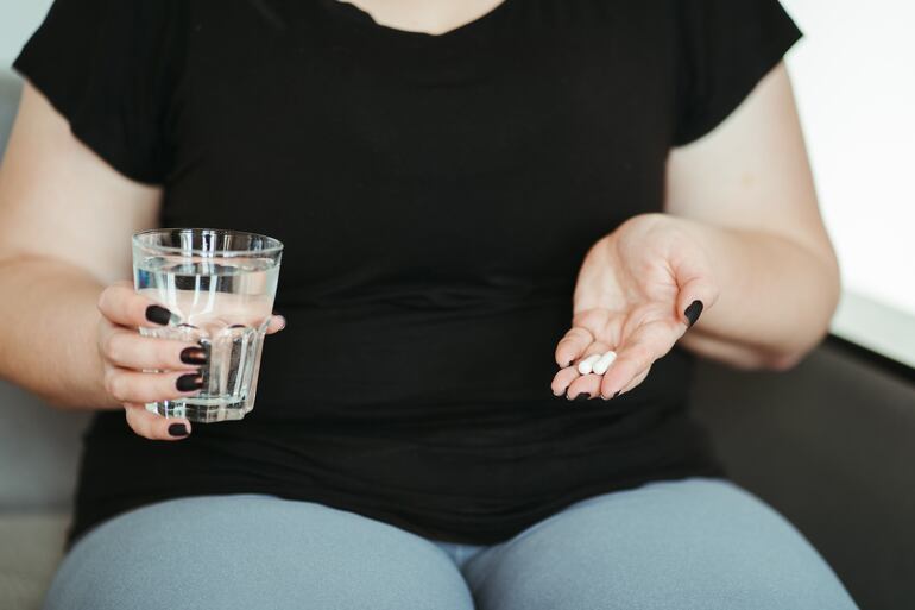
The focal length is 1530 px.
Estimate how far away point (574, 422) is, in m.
1.02
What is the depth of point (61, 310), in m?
0.95
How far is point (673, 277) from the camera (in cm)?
92.2
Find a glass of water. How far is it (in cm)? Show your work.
Position in the image: (212, 309)
Opposite edges: (197, 228), (228, 419)
Apparent size = √((228 - 197)² + (419 - 228)²) = 193 px
Real size ≈ 10.5 cm
Depth = focal length × real size / apparent size = 1530 × 10.5 / 193 = 83.2 cm
